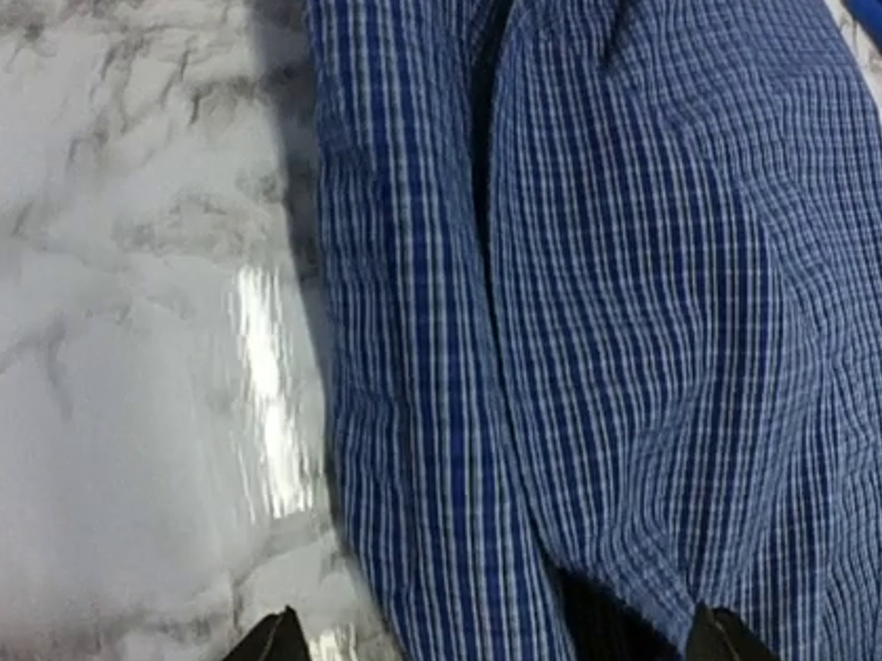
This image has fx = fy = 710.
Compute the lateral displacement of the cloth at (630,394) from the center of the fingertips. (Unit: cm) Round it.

4 cm right

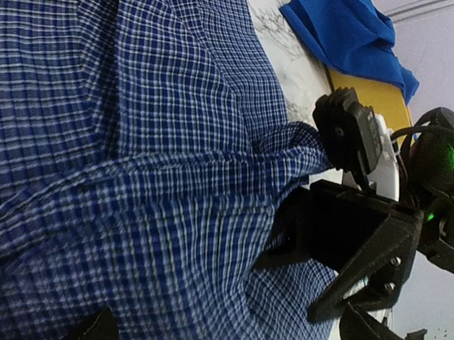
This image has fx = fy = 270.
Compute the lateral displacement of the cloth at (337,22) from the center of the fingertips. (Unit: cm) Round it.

17 cm right

